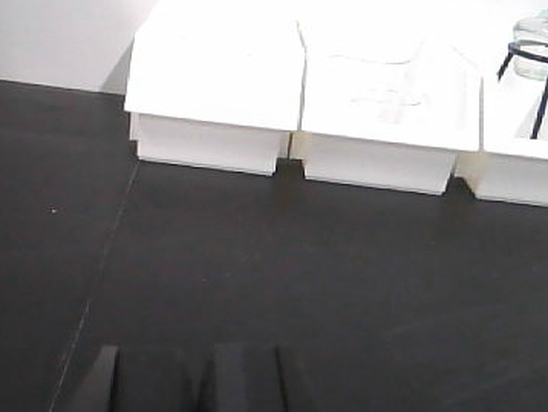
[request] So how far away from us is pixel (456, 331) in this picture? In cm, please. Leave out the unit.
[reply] 50
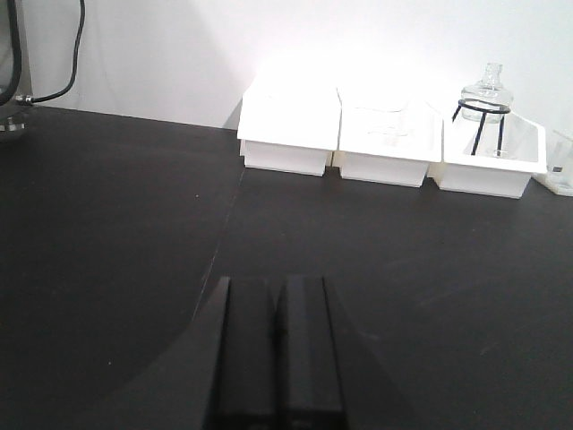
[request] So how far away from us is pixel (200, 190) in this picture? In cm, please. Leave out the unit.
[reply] 61
